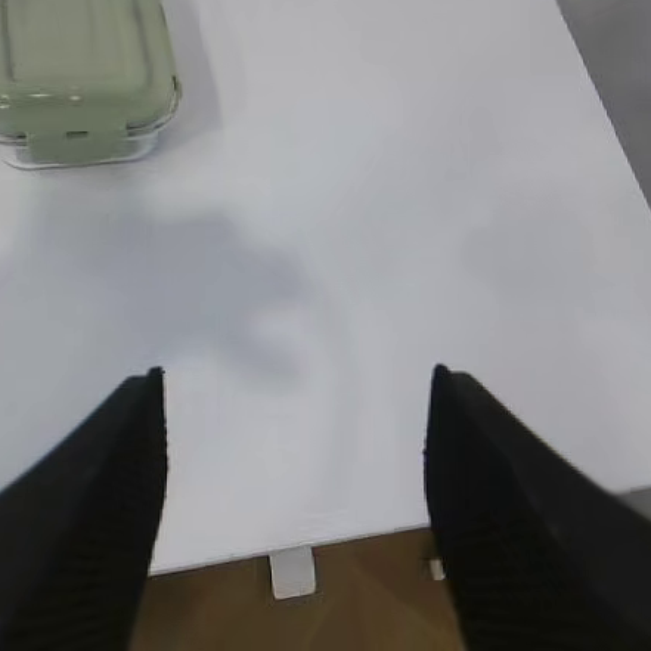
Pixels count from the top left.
Operator: In 3D, how far are the fingertips from the lid? Roughly is fine.
Robot: About 0.30 m.
